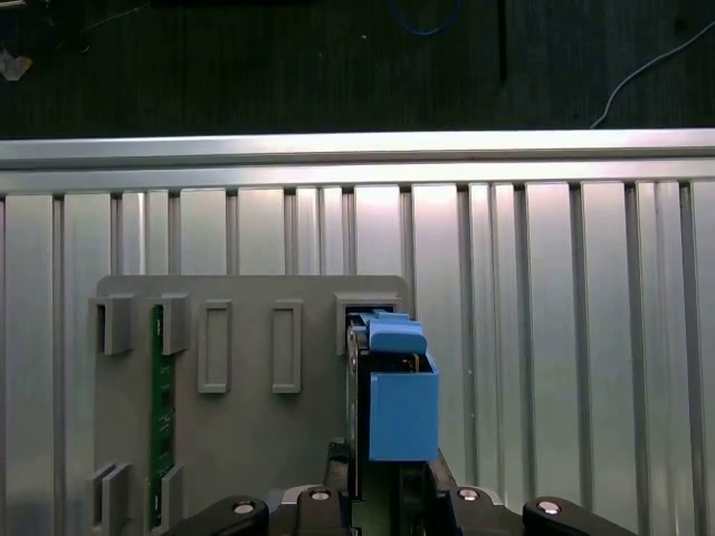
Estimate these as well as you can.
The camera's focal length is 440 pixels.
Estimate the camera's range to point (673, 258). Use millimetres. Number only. 307
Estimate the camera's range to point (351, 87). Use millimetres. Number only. 1124
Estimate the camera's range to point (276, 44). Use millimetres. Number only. 1124
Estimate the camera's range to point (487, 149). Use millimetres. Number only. 304
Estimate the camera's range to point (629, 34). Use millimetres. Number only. 1151
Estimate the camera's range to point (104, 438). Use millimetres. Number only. 285
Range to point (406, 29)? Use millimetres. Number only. 1131
